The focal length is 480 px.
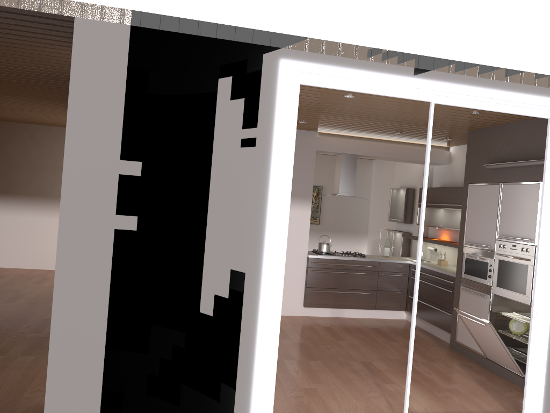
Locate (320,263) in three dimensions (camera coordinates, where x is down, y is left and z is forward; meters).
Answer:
(0.82, -0.66, 6.89)

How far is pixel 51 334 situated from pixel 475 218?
467cm

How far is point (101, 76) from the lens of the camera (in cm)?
307

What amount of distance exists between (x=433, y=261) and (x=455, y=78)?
443 cm

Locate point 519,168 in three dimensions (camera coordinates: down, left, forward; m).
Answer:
(-0.40, -2.56, 4.99)

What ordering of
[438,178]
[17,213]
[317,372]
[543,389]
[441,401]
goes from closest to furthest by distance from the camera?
[543,389]
[441,401]
[317,372]
[438,178]
[17,213]

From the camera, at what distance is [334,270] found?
6966mm

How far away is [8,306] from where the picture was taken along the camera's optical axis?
6.16 metres

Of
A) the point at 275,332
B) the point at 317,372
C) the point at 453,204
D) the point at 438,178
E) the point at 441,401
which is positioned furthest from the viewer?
the point at 438,178

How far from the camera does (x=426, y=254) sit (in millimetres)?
7835

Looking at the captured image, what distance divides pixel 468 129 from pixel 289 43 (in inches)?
133

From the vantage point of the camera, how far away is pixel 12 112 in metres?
7.57

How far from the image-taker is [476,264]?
5.57 m

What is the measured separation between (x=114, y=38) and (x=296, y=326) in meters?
4.43

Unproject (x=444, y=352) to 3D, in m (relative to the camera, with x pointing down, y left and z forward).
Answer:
(1.75, -2.03, 5.72)

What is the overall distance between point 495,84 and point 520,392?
9.71 feet

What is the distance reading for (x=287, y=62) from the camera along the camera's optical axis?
10.9 feet

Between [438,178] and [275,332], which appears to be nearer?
[275,332]

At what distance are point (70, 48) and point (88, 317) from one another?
2093 millimetres

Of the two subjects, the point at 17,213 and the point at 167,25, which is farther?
the point at 17,213

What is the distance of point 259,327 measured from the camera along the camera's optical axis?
3.32 metres

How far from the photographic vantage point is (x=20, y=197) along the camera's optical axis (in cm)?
887

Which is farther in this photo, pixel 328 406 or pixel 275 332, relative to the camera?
pixel 328 406
